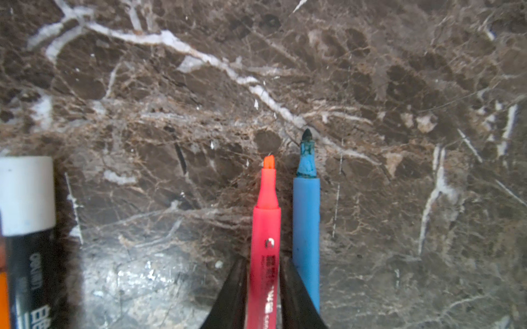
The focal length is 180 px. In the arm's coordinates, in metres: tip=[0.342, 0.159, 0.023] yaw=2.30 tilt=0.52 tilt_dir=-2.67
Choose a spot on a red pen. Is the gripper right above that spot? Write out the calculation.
Red pen: at (265, 227)
Spot straight below the gripper: (263, 268)
Gap right in the image ≈ 0.000 m
Gap up in the image ≈ 0.021 m
Image right, in the arm's axes = (cos(yaw), sin(yaw)) = (cos(2.30), sin(2.30)) = (-0.666, 0.746)
Image up, in the arm's axes = (-sin(yaw), cos(yaw)) = (-0.746, -0.666)
Move = gap right × image right + gap up × image up = 0.000 × (-0.666, 0.746) + 0.021 × (-0.746, -0.666) = (-0.016, -0.014) m
New position = tip + move = (0.342, 0.159) + (-0.016, -0.014) = (0.326, 0.145) m
Distance to move = √((-0.016)² + (-0.014)²) = 0.021 m
Lined up (within 0.02 m)? 0.021 ≥ 0.02, so no
